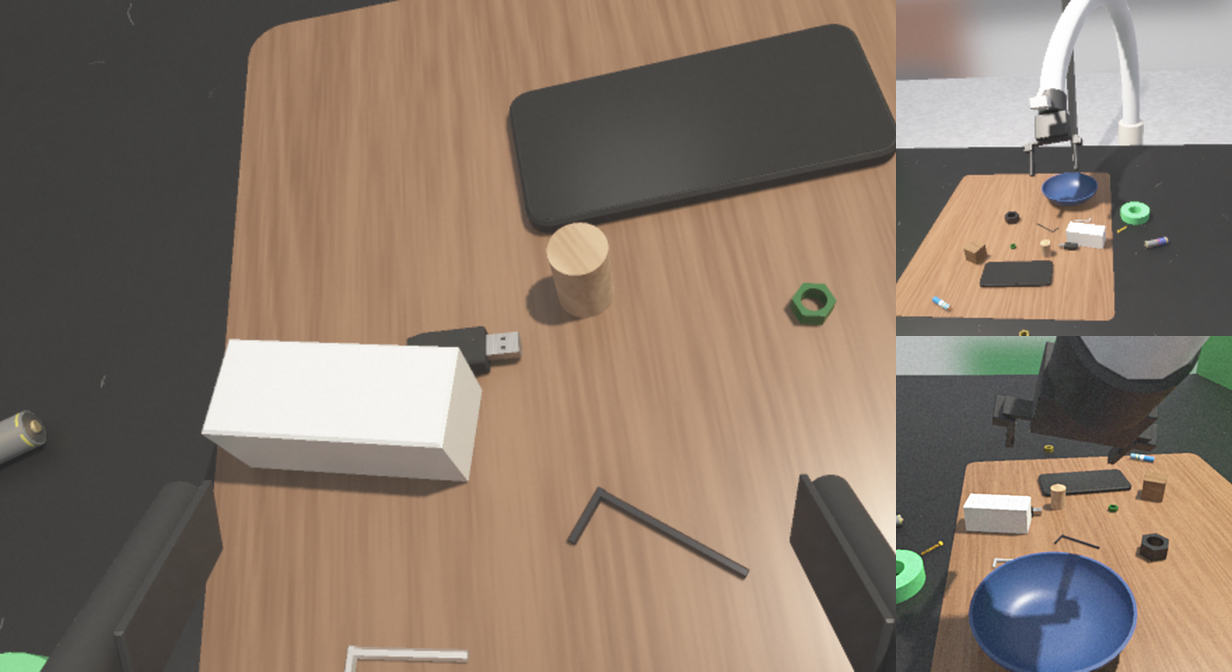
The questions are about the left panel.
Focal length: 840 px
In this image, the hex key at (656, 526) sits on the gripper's right.
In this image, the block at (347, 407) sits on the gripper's left.
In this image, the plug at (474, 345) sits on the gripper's left.
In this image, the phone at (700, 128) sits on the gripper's right.
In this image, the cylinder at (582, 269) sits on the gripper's right.
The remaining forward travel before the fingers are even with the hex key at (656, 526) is 0.103 metres.
